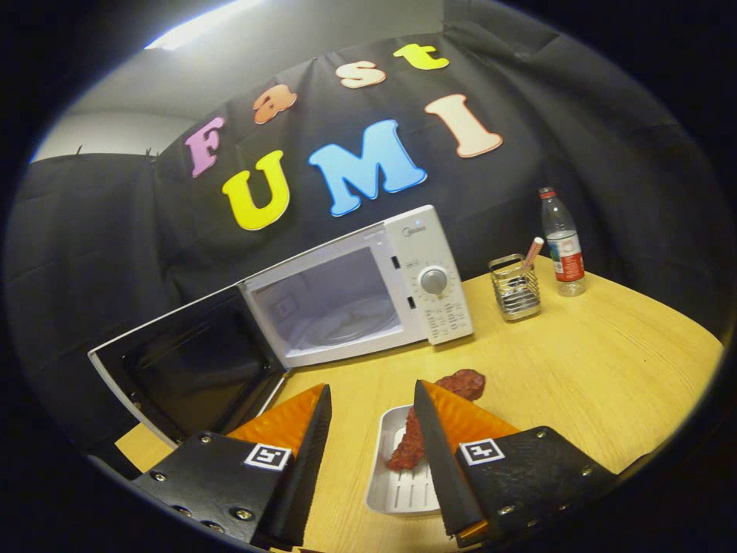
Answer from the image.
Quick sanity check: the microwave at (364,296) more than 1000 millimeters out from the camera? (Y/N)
N
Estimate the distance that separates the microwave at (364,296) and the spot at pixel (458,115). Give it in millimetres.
681 millimeters
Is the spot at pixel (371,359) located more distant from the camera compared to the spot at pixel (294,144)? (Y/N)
N
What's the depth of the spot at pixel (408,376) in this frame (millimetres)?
319 millimeters
